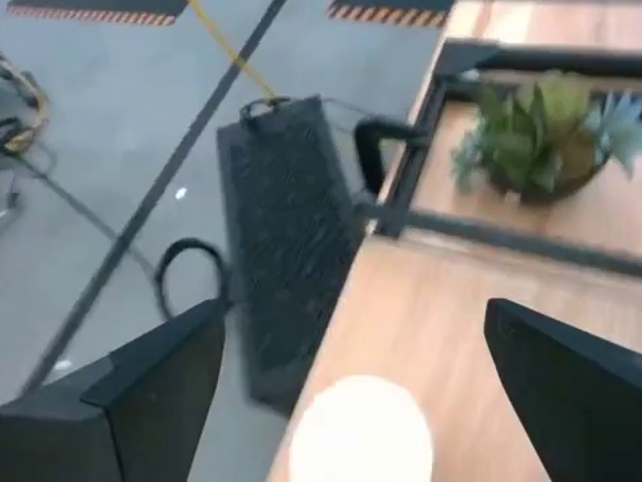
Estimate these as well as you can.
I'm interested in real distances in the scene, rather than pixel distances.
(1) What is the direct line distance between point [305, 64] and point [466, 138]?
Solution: around 1585 millimeters
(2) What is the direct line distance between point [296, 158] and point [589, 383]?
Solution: around 818 millimeters
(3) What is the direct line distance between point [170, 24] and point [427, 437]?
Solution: around 2543 millimeters
